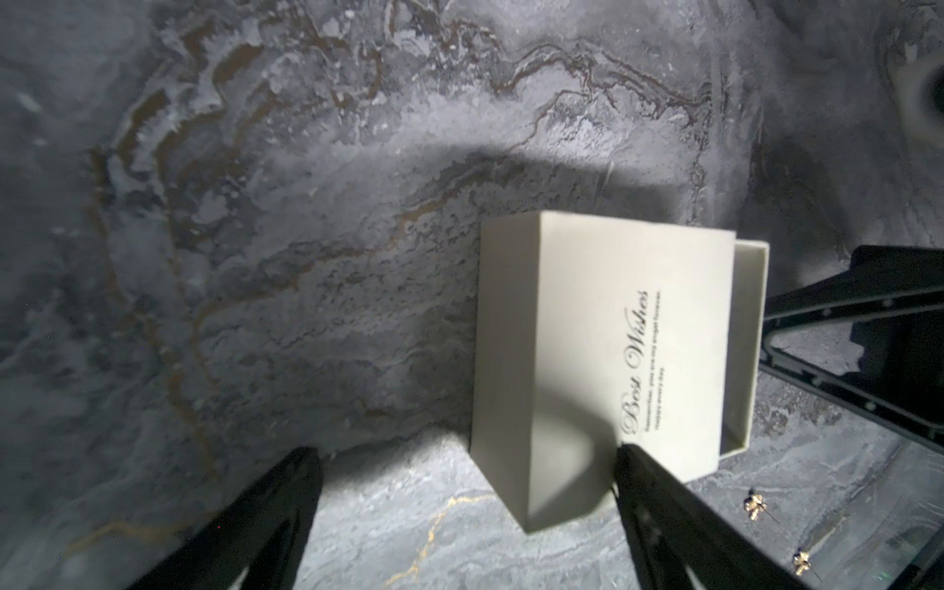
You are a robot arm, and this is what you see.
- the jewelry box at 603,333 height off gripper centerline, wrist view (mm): up by 39
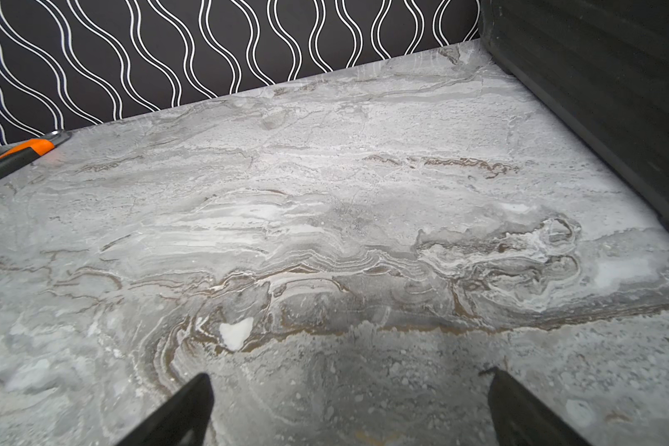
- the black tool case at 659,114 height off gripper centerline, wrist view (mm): up by 72
